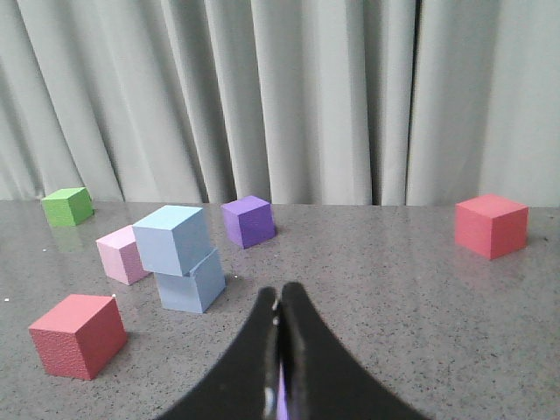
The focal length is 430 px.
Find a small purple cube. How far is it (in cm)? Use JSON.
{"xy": [248, 216], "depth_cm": 66.5}
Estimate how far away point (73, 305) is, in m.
0.474
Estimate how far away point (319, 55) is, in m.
0.714
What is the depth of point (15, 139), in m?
1.019
